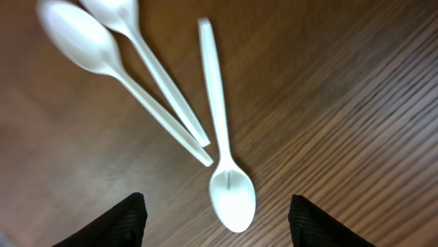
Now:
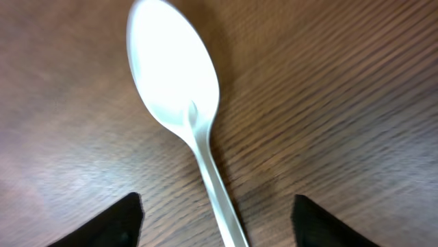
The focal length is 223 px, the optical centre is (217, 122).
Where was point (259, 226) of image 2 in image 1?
[187, 80]
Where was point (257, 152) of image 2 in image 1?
[173, 29]
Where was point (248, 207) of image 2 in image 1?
[177, 69]
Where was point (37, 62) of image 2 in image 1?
[14, 10]
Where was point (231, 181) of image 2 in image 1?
[162, 55]
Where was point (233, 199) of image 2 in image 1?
[167, 67]
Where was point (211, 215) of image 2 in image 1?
[155, 83]
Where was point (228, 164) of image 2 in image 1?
[157, 43]
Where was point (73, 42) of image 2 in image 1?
out of view
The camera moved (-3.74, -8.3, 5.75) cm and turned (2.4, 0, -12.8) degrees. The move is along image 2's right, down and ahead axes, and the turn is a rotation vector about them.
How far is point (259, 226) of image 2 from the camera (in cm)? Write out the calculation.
In image 1: (187, 80)
Lens distortion: small
Corrected for the turn = (187, 80) rotated by (-2.4, 0, 12.8) degrees = (196, 84)
Disparity in y = 84 - 226 = -142 px
Pixels from centre = 84 - 122 = -38 px
Depth = (focal length × move down - pixels from centre × move ahead) / disparity = (223 × (-8.3) - (-38) × 5.75) / (-142) = (-1850.9 - (-218.5)) / (-142) = -1632.4 / (-142) = 11.5 cm
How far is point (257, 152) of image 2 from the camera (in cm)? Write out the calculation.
In image 1: (173, 29)
Lens distortion: small
Corrected for the turn = (173, 29) rotated by (-2.4, 0, 12.8) degrees = (194, 32)
Disparity in y = 32 - 152 = -120 px
Pixels from centre = 32 - 122 = -90 px
Depth = (focal length × move down - pixels from centre × move ahead) / disparity = (223 × (-8.3) - (-90) × 5.75) / (-120) = (-1850.9 - (-517.5)) / (-120) = -1333.4 / (-120) = 11.1 cm
